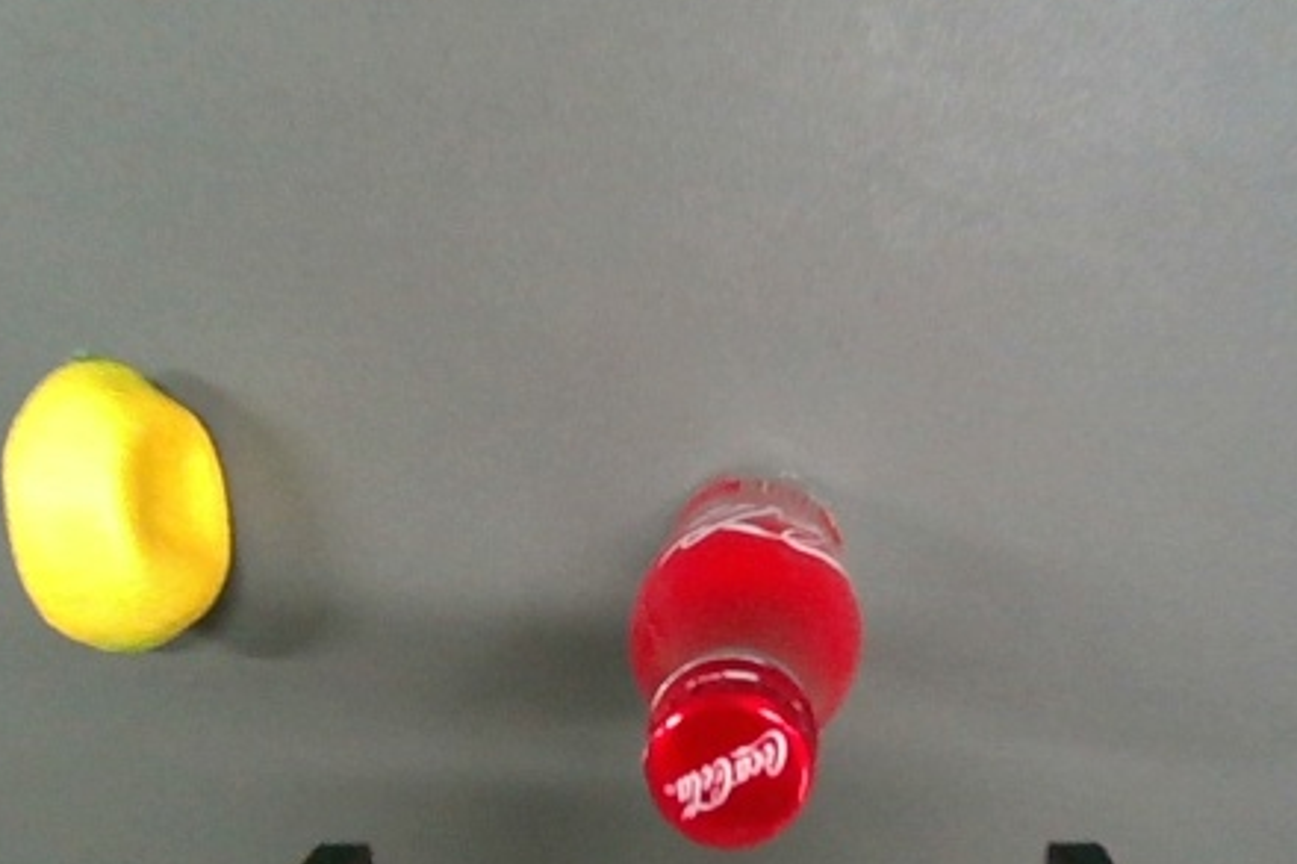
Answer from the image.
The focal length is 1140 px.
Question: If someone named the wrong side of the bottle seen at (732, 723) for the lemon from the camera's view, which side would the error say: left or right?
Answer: right

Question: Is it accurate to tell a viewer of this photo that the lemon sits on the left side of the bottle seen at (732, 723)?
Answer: yes

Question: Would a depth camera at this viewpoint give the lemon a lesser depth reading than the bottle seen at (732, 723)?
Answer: no

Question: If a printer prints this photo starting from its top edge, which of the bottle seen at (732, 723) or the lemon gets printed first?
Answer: the lemon

